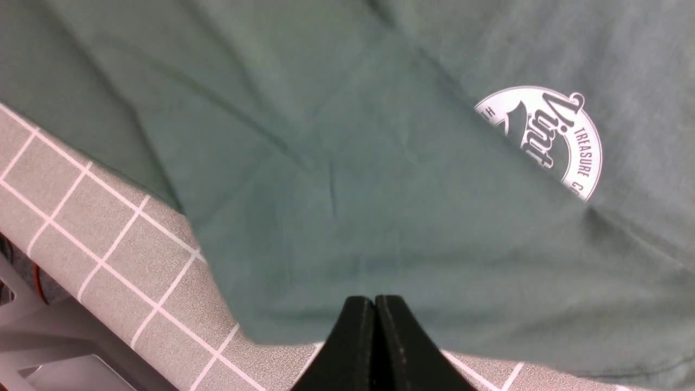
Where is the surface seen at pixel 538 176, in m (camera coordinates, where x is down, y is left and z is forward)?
(-0.016, -0.104, 0.285)

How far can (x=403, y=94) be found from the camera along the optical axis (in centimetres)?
30.2

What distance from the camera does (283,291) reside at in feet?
0.988

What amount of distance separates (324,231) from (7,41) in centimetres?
28.2

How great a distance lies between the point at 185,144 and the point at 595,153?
0.824ft

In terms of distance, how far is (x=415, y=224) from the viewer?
291 millimetres

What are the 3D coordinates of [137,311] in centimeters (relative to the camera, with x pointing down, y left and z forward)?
(6.8, 14.0, 31.5)

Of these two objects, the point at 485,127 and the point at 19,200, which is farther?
the point at 19,200

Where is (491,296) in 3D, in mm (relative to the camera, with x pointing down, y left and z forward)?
(53, -76, 281)

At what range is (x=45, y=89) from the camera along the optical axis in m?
0.345

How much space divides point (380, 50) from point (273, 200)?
11.5 centimetres

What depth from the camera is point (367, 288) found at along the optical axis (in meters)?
0.291

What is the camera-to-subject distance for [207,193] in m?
0.317

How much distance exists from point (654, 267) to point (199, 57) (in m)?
0.304

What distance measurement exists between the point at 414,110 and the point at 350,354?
0.758ft

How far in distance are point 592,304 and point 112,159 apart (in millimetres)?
310

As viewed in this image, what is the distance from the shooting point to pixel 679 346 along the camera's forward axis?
0.265 metres

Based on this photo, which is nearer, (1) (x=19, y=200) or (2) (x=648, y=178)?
(2) (x=648, y=178)

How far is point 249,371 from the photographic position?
30.0cm

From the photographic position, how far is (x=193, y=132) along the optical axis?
0.322 meters
